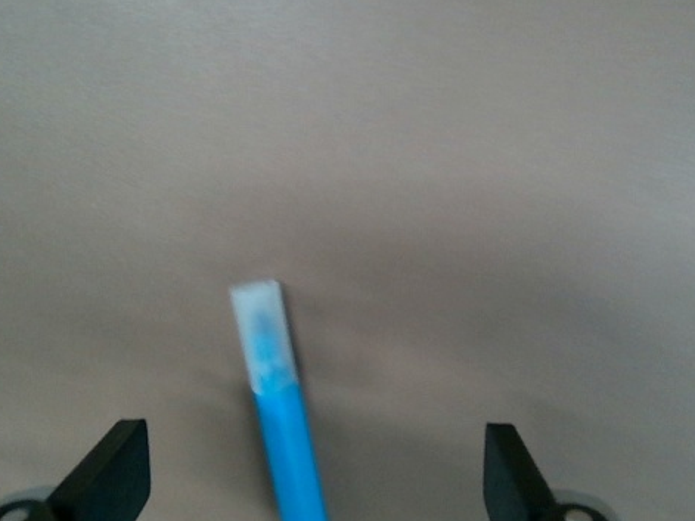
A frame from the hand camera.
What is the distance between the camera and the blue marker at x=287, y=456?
0.20 m

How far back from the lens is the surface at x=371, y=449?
0.20 m

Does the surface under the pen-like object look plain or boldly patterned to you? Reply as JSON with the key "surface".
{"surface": "plain"}

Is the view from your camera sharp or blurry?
The image is blurry.

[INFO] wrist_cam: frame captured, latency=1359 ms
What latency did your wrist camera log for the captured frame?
The logged latency was 1359 ms.

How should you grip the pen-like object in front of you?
Gently, across its narrow width

